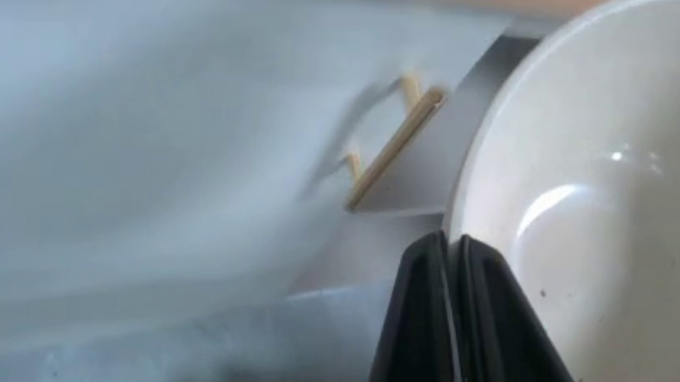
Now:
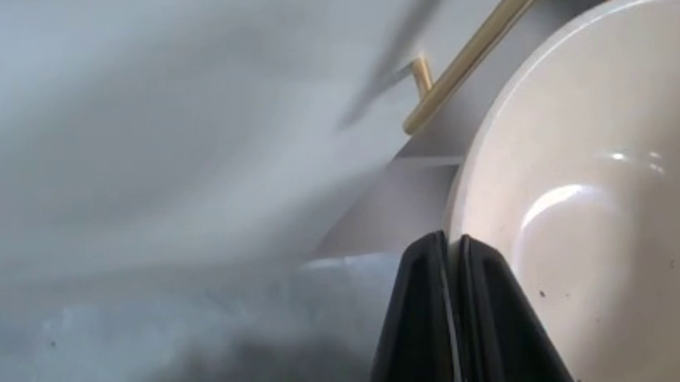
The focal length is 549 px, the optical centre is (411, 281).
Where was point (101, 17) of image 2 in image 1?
[100, 145]
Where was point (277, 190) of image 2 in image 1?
[248, 244]
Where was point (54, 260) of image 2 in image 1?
[59, 304]
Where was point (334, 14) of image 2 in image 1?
[276, 130]
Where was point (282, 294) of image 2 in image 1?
[265, 323]
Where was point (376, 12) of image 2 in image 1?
[309, 126]
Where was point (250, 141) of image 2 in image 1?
[221, 212]
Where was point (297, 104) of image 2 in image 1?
[256, 186]
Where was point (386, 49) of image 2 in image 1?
[322, 147]
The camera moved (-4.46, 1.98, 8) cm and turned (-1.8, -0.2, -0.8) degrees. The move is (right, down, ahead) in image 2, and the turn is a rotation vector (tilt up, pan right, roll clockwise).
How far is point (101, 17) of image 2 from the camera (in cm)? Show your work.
Match in image 1: (100, 145)
Lens distortion: small
Without the rotation = (100, 145) rotated by (1.8, 0.2, 0.8) degrees = (102, 122)
Disparity in y = 122 - 17 = 105 px
Pixels from centre = 122 - 281 = -159 px
Depth = (focal length * move down - pixels from centre * move ahead) / disparity = (549 * 1.98 - (-159) * 8) / 105 = (1087.02 - (-1272)) / 105 = 2359.02 / 105 = 22.5 cm
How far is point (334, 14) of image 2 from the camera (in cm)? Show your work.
Match in image 1: (276, 130)
Lens distortion: small
Without the rotation = (276, 130) rotated by (1.8, 0.2, 0.8) degrees = (279, 110)
Disparity in y = 110 - 14 = 96 px
Pixels from centre = 110 - 281 = -171 px
Depth = (focal length * move down - pixels from centre * move ahead) / disparity = (549 * 1.98 - (-171) * 8) / 96 = (1087.02 - (-1368)) / 96 = 2455.02 / 96 = 25.6 cm
